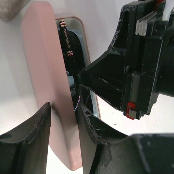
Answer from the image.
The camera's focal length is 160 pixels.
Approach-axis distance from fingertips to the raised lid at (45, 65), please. 0.8 in
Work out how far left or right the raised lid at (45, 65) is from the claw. left: 0.6 in
